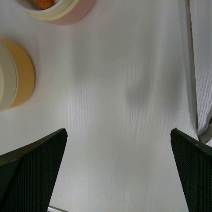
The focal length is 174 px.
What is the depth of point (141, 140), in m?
0.260
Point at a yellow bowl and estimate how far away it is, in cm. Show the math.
Location: (22, 75)
Edge pixels: (7, 39), (7, 108)
Apparent size = 108 - 39 = 69 px
Actual size ~ 10.4 cm
Distance = focal length * actual size / apparent size = 174 * 10.4 / 69 = 26.2 cm
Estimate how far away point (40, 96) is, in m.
0.294
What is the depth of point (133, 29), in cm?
22.9
